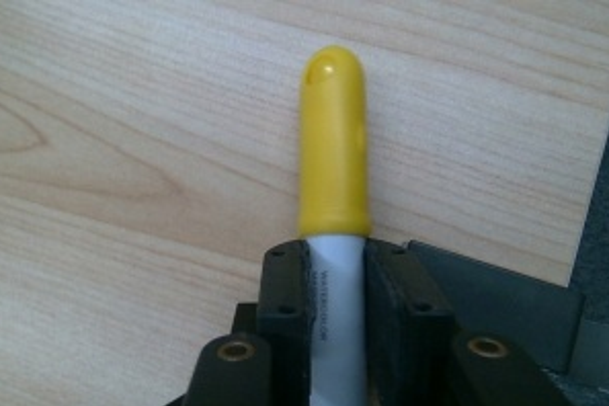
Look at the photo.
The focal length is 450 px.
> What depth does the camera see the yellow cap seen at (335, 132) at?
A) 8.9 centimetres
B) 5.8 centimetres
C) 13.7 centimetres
A
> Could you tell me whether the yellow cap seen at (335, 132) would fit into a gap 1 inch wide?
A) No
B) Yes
B
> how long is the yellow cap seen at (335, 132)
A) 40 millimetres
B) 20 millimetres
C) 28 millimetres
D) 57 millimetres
A
